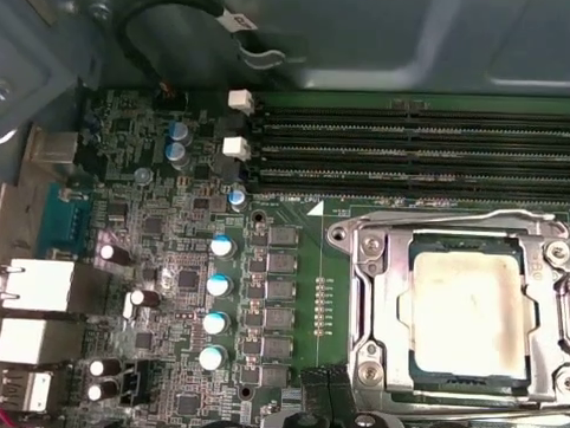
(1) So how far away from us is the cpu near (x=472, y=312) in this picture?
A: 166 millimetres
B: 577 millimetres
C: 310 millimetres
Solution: A
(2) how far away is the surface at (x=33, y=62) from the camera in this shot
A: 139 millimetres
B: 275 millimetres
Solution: A
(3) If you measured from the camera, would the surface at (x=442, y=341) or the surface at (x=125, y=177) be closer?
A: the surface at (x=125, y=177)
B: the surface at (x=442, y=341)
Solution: B
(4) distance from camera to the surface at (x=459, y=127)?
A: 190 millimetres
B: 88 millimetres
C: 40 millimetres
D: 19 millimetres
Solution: A
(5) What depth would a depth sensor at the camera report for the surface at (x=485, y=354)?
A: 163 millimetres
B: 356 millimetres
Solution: A
